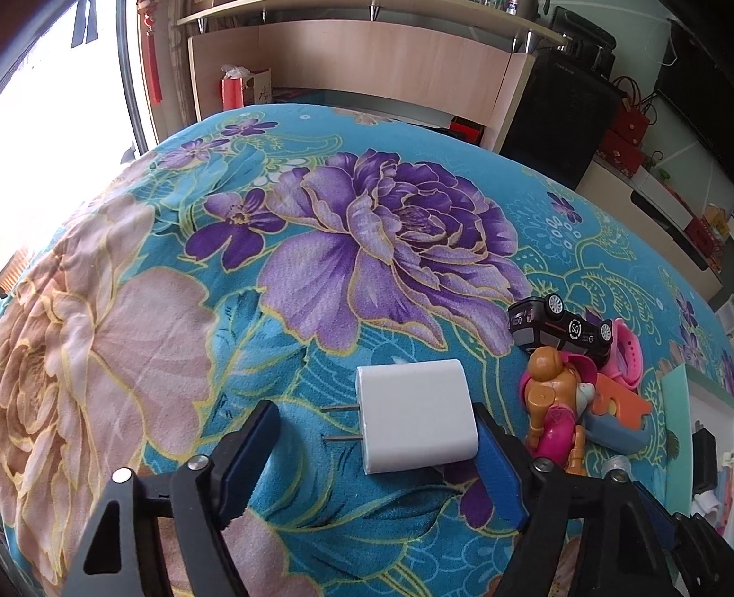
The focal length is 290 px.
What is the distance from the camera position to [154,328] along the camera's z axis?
12.3 cm

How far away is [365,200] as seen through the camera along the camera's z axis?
0.205 m

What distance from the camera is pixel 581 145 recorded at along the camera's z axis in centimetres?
79.8

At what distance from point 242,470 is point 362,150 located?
27.3 cm

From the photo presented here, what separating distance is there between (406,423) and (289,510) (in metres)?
0.058

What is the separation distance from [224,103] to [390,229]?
49.69 inches

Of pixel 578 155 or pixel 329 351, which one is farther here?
pixel 578 155

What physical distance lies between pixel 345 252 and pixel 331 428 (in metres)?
0.101

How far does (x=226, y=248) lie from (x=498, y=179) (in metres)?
0.257

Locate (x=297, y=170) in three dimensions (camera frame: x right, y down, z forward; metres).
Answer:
(-0.058, -0.108, 0.222)

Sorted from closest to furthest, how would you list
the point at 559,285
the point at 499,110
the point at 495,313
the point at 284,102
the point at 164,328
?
1. the point at 164,328
2. the point at 495,313
3. the point at 559,285
4. the point at 499,110
5. the point at 284,102

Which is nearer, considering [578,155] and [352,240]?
[352,240]

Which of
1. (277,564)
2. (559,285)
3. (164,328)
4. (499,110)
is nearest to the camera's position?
(277,564)

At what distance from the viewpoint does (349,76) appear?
1082 mm

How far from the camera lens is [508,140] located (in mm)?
943

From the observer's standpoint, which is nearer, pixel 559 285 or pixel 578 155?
pixel 559 285

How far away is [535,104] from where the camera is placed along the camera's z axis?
30.60 inches

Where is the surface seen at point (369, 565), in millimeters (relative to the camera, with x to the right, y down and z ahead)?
(1, 101, 76)

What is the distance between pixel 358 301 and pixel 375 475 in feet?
0.280

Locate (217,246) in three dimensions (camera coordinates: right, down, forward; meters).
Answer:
(-0.092, -0.034, 0.161)

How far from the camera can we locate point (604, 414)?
4.27 inches

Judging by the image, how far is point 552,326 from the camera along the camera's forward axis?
12.7 cm

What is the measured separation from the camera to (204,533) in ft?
0.133
